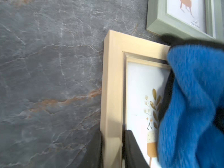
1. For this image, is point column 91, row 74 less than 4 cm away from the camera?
No
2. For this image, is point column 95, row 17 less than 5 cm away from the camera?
No
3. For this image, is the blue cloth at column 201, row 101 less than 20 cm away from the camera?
Yes
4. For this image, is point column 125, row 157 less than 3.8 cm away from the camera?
No
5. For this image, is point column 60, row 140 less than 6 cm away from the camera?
No
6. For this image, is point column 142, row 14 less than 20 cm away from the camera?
Yes
